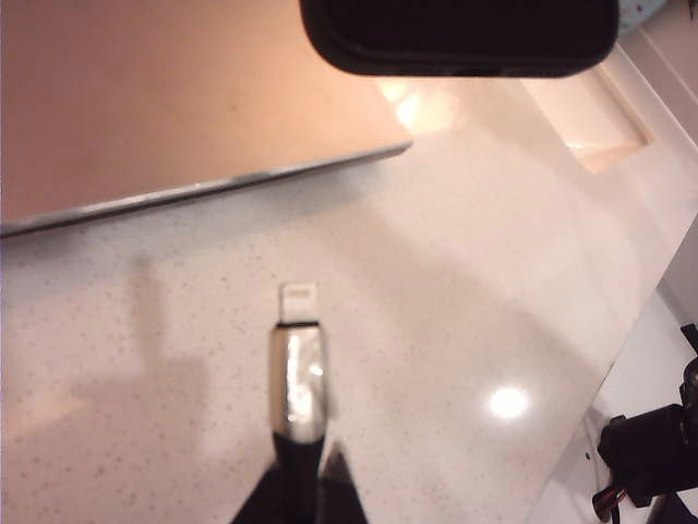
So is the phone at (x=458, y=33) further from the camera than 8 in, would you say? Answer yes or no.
no

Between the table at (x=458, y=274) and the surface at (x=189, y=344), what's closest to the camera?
It's the surface at (x=189, y=344).

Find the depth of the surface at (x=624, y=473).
That's 38.3 cm.

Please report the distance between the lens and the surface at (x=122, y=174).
It's 17.5 cm away.

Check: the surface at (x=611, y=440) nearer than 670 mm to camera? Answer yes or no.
yes

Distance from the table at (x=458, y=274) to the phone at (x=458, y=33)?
Straight line: 21.1 cm.

